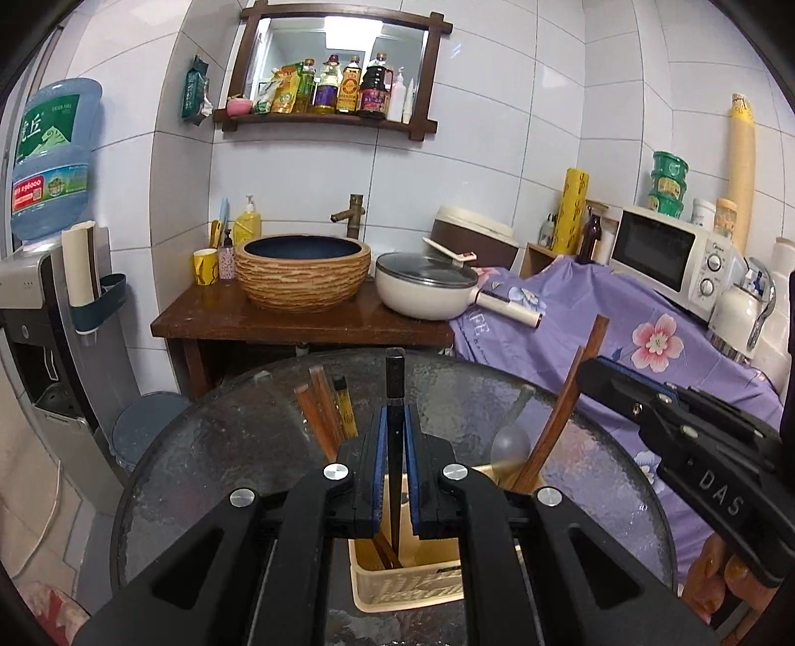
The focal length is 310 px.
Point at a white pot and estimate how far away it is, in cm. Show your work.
Pixel: (423, 291)
Opposite edges: (375, 275), (540, 319)
Span in the image = √((540 − 375)² + (319 − 275)²) = 171 px
Real span ≈ 43.6 cm
Distance = focal length × real span ÷ span in the image = 310 × 43.6 ÷ 171 = 79.0 cm
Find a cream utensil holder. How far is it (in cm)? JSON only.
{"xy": [398, 592], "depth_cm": 16.1}
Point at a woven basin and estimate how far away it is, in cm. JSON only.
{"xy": [303, 271], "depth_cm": 65.2}
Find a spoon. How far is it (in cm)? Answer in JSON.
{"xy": [510, 443], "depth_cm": 20.4}
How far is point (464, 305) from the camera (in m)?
0.772
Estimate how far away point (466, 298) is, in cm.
76.1
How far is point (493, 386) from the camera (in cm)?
57.5
